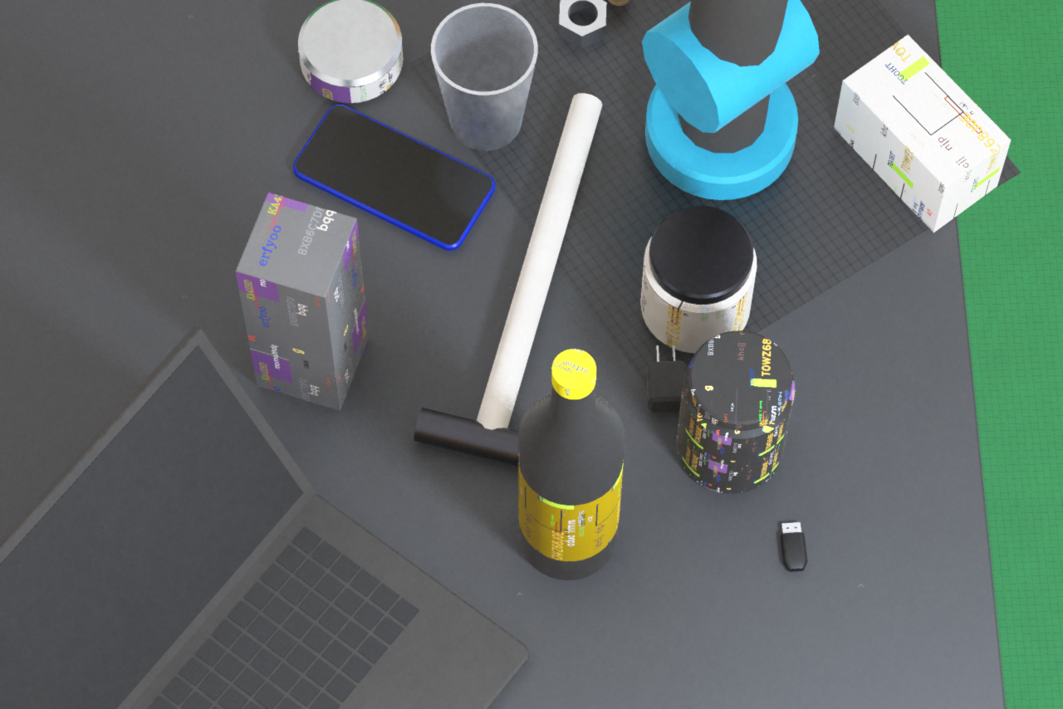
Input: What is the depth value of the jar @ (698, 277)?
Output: Roughly 2.31 m.
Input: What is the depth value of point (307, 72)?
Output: Roughly 2.48 m.
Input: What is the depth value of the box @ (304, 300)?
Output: Roughly 2.21 m.
